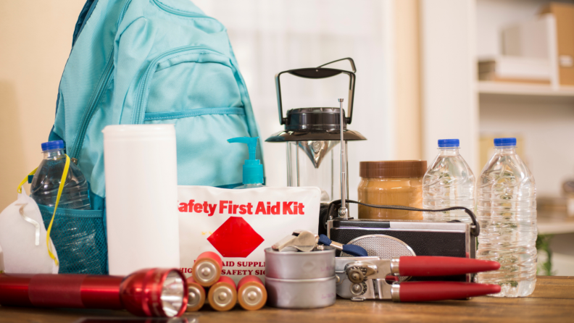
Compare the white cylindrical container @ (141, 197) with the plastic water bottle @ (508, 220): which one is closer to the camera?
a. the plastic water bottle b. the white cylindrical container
b
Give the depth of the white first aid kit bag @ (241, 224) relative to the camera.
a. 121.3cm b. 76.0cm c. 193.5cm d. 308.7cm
b
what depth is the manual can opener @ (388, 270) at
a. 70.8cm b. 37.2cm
a
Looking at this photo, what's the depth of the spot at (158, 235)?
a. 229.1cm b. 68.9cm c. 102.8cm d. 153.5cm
b
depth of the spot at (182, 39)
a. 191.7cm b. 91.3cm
b
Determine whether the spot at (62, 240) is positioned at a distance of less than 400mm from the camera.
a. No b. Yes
a
